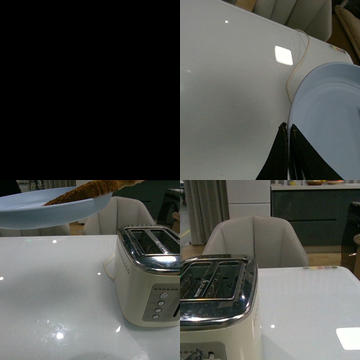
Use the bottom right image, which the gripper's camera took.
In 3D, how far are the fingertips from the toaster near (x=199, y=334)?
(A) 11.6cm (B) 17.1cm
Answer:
(B) 17.1cm
